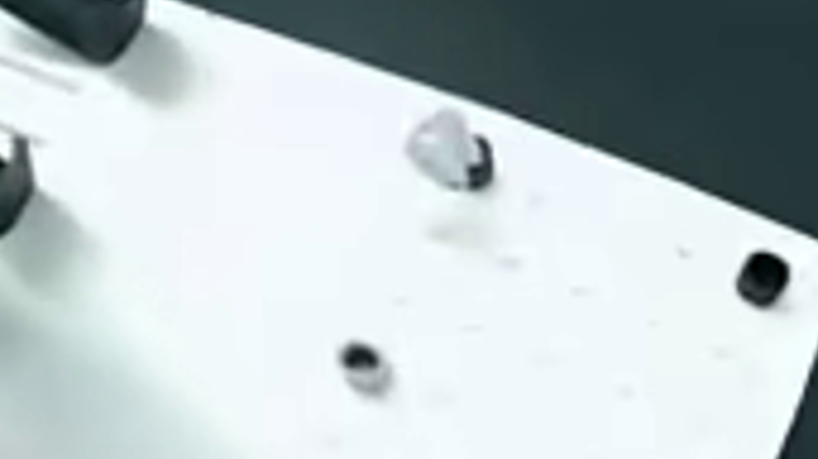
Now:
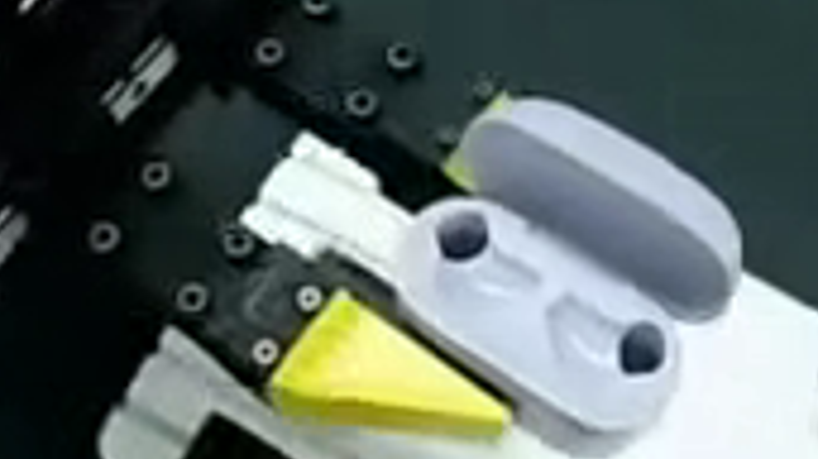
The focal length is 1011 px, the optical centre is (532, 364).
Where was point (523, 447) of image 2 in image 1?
[85, 281]
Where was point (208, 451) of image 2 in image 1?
out of view
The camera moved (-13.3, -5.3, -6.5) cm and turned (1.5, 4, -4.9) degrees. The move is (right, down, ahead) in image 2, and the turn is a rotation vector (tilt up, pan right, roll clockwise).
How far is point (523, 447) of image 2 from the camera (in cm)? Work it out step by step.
In image 1: (85, 281)
Lens distortion: too large to triangulate
Estimated depth ≈ 31.0 cm
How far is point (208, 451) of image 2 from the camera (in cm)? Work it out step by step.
In image 1: out of view, so can't triangulate
Estimated depth ≈ 27.6 cm
